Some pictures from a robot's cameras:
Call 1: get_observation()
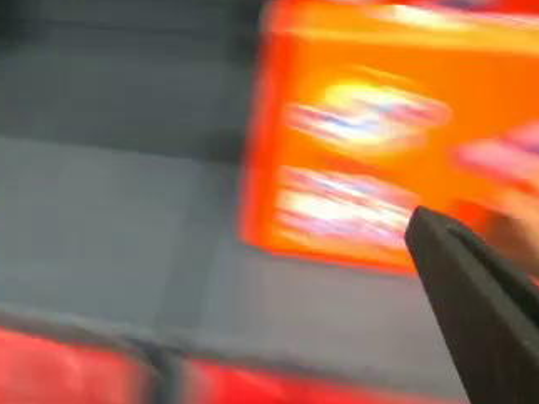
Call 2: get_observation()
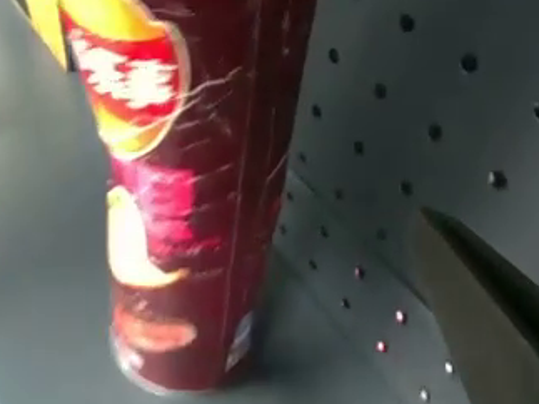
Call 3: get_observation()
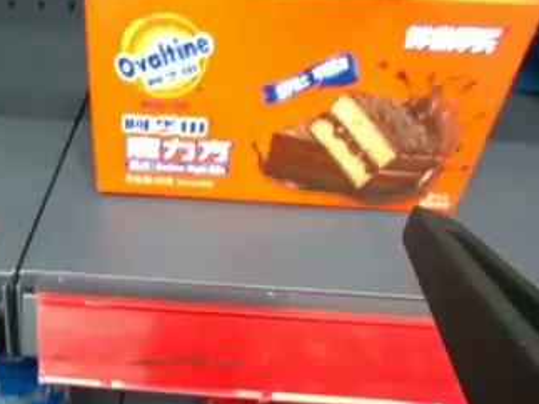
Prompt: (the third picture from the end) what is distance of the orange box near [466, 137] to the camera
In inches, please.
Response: 8.2

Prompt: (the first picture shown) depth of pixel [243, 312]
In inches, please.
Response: 8.4

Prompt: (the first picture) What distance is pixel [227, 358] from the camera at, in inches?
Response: 7.8

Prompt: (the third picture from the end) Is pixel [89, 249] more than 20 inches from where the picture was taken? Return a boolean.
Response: false

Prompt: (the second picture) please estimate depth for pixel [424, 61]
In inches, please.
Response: 7.4

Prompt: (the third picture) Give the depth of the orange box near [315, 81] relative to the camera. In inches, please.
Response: 9.0

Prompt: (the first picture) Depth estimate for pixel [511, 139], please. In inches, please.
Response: 8.2

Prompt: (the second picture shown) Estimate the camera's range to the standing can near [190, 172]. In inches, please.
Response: 5.9

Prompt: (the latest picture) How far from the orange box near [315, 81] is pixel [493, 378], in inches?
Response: 6.0

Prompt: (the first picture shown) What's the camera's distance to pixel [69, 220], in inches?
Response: 9.7

